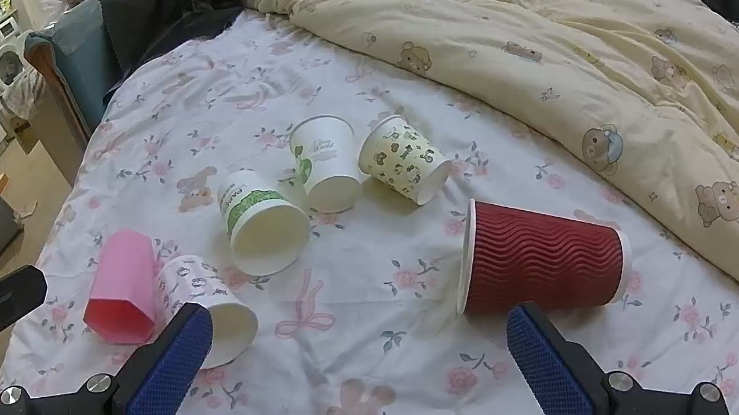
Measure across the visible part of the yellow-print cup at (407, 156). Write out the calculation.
Real size ≈ 5.8 cm
Endpoints: (387, 185), (423, 136)
Size in the image = √((423 - 387)² + (185 - 136)²) = 61 px
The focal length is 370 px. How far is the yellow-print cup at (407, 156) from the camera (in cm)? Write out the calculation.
Depth = focal length · real size / size in the image = 370 · 5.8 / 61 = 35.2 cm
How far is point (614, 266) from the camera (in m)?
0.212
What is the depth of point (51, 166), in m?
1.348
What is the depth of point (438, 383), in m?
0.236
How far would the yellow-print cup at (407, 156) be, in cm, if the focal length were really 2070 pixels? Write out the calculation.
Depth = focal length · real size / size in the image = 2070 · 5.8 / 61 = 196.8 cm
